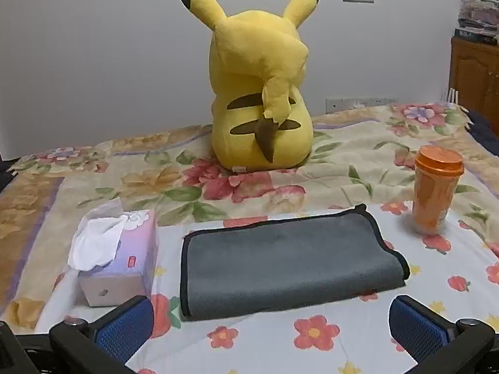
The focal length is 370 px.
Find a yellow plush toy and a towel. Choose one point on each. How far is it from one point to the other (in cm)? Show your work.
Yellow plush toy: at (261, 95), depth ≈ 75.7 cm
Towel: at (290, 262), depth ≈ 50.6 cm
Gap in the image plane ≈ 32.6 cm
Depth gap = 75.7 - 50.6 = 25.1 cm
Straight-line distance = sqrt(gap in the image plane^2 + depth gap^2) = sqrt(32.6^2 + 25.1^2) = 41.1 cm
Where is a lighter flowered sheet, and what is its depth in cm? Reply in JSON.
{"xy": [310, 346], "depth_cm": 39.7}
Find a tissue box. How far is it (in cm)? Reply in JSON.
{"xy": [118, 252], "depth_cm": 45.0}
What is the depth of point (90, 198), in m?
0.74
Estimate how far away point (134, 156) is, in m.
0.93
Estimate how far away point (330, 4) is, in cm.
157.7
